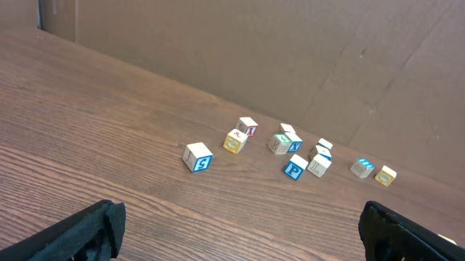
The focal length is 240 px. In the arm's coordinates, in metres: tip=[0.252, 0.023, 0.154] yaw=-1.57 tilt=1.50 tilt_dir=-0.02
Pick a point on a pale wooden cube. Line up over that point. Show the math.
Pale wooden cube: at (197, 156)
Going straight down, the gripper lands: below the image
Offset right in the image ≈ -0.003 m
Offset up in the image ≈ 0.210 m
Image right, in the arm's axes = (cos(yaw), sin(yaw)) = (cos(-1.57), sin(-1.57)) = (0.001, -1.000)
Image up, in the arm's axes = (-sin(yaw), cos(yaw)) = (1.000, 0.001)
Move = offset right · image right + offset up · image up = -0.003 · (0.001, -1.000) + 0.210 · (1.000, 0.001) = (0.210, 0.003) m
Target = tip + move = (0.252, 0.023) + (0.210, 0.003) = (0.462, 0.026) m
Distance to move = √(0.210² + 0.003²) = 0.210 m
Lined up before the move (within 0.02 m)? 0.210 ≥ 0.02, so no
